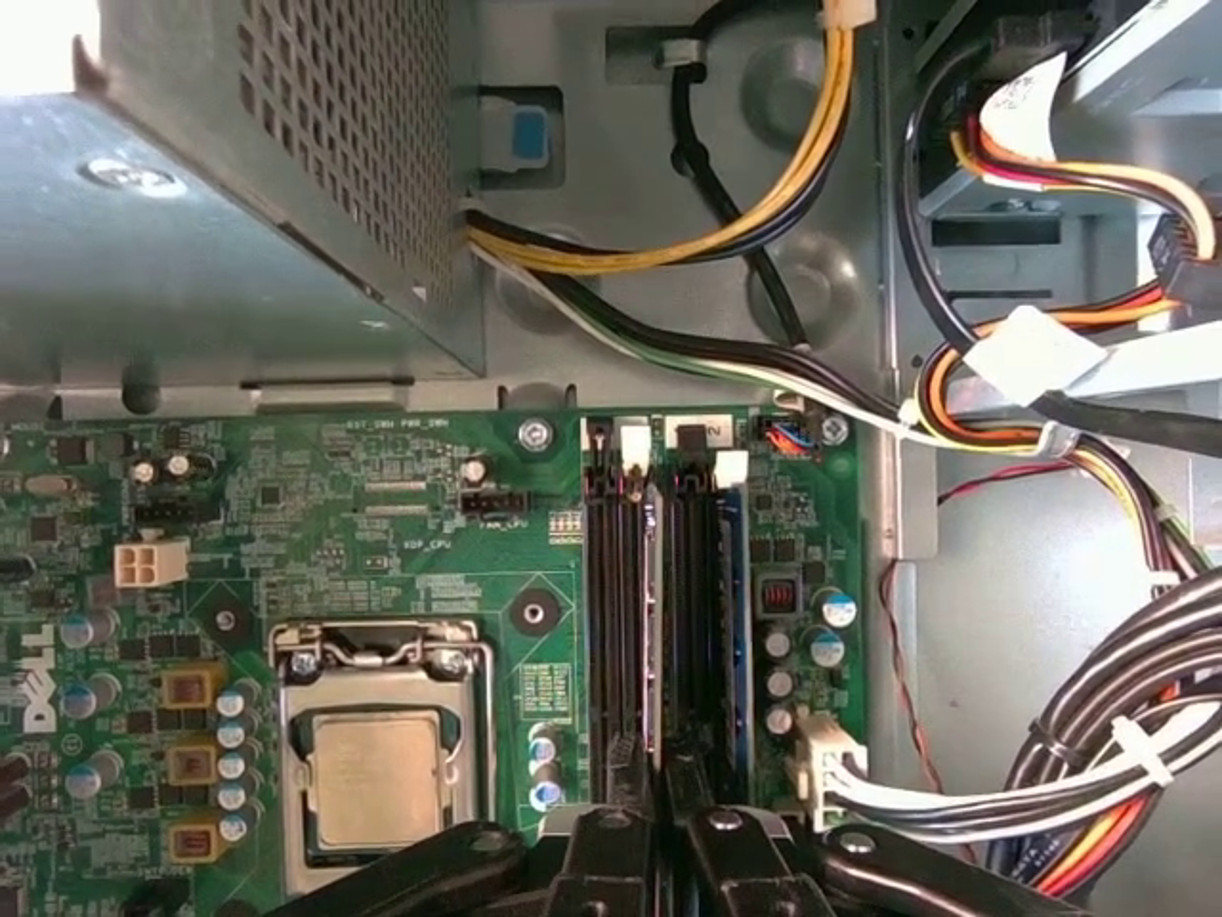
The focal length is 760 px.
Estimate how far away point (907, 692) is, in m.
0.188
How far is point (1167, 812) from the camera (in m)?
0.209
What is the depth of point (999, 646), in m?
0.202
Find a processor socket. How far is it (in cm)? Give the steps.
Pixel: (377, 767)
Edge pixels: (280, 760), (494, 746)
Size in pixels = √((494 - 280)² + (760 - 746)²) = 214 px
Real size ≈ 5.1 cm
Distance from the camera = focal length · real size / size in pixels = 760 · 5.1 / 214 = 18.1 cm
